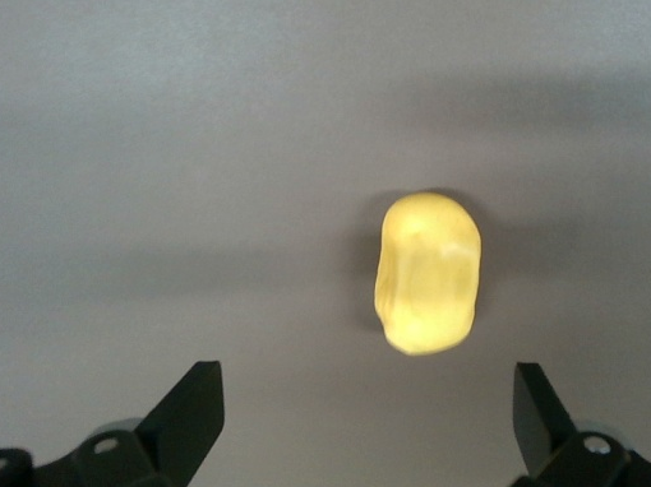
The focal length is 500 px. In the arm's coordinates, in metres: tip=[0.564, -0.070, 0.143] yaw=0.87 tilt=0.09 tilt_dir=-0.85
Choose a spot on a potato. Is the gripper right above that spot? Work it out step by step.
Potato: pixel (428, 273)
Spot straight below the gripper: (381, 299)
Gap right in the image ≈ 0.023 m
Gap up in the image ≈ 0.017 m
Image right, in the arm's axes = (cos(yaw), sin(yaw)) = (cos(0.87), sin(0.87)) = (0.645, 0.764)
Image up, in the arm's axes = (-sin(yaw), cos(yaw)) = (-0.764, 0.645)
Move = gap right * image right + gap up * image up = 0.023 * (0.645, 0.764) + 0.017 * (-0.764, 0.645) = (0.002, 0.029) m
Goal = tip + move = (0.564, -0.070) + (0.002, 0.029) = (0.566, -0.041) m
Distance to move = sqrt(0.002^2 + 0.029^2) = 0.029 m
Lined up (within 0.02 m)? 0.029 >= 0.02, so no
